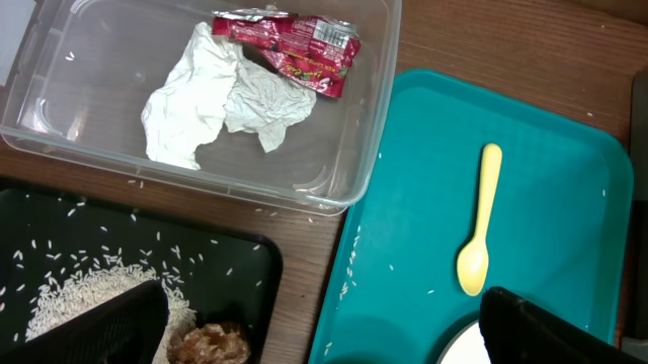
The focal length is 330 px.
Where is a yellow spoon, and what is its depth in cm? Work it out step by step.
Position in the image: (473, 256)
Edge pixels: (467, 294), (492, 144)
Size in the image = √((492 - 467)² + (294 - 144)²) = 152 px
Physical size ≈ 15.9 cm
Depth = focal length · physical size / size in the image = 330 · 15.9 / 152 = 34.5 cm
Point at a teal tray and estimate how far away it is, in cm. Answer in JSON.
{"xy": [401, 312], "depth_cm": 32.4}
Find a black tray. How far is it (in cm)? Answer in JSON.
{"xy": [226, 297], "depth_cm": 30.2}
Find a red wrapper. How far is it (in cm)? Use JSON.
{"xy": [309, 44], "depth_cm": 31.6}
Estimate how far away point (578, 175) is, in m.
0.374
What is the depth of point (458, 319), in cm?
33.1
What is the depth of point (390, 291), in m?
0.325
